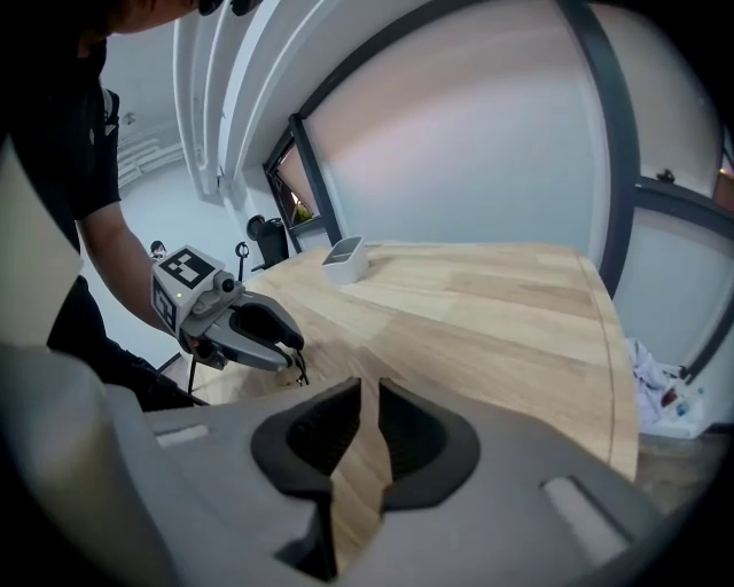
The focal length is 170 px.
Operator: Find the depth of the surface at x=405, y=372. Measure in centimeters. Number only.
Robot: 18.1
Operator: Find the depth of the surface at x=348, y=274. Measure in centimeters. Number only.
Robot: 42.0
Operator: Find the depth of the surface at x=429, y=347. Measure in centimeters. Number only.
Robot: 20.0
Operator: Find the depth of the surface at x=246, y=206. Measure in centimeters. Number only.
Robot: 196.4
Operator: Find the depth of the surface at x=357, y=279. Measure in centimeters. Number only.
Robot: 43.8
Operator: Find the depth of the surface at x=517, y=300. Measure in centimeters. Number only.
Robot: 21.2
